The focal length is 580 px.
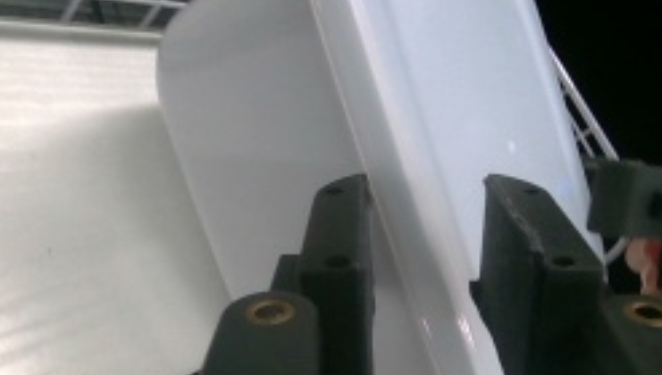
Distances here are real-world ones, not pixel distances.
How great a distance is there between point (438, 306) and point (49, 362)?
0.741 feet

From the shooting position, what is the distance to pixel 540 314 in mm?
80

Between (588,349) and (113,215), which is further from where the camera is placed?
(113,215)

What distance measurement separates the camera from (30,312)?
0.991 feet

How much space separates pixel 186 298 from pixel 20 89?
149 mm

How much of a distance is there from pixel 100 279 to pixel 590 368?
0.299 meters

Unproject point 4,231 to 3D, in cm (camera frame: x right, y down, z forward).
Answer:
(-16.3, 2.3, 30.8)

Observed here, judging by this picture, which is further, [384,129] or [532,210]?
[384,129]

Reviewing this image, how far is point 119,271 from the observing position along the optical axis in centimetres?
33.8

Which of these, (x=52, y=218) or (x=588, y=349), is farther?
(x=52, y=218)

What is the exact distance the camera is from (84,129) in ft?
1.192

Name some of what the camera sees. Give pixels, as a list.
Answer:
- tub [451,121]

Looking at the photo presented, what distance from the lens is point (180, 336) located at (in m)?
0.341

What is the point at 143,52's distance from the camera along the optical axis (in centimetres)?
42.4

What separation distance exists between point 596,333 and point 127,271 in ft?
1.012

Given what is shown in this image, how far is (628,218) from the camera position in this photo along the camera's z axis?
0.174m

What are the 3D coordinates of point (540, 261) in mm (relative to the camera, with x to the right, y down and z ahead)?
(30, 11, 81)

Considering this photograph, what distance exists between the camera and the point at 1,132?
33.0 cm
